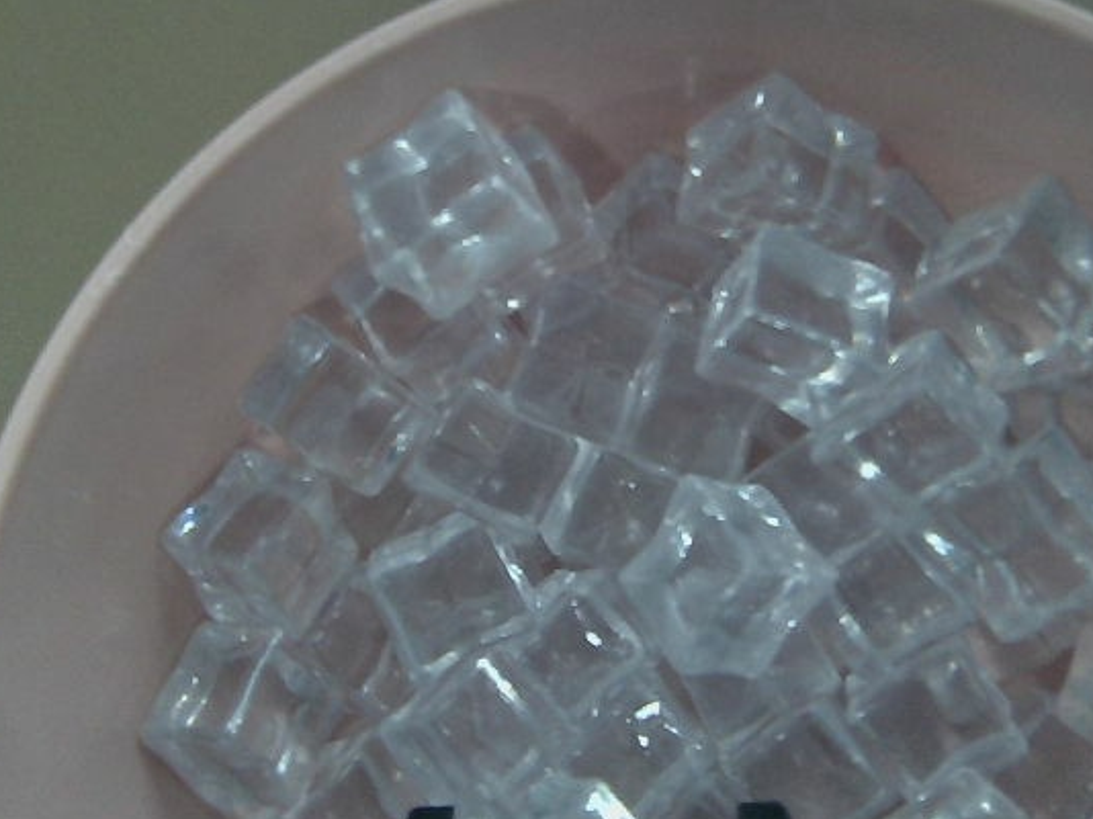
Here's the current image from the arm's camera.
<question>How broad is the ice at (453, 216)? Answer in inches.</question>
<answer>1.1 inches</answer>
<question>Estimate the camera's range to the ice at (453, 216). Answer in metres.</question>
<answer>0.147 metres</answer>
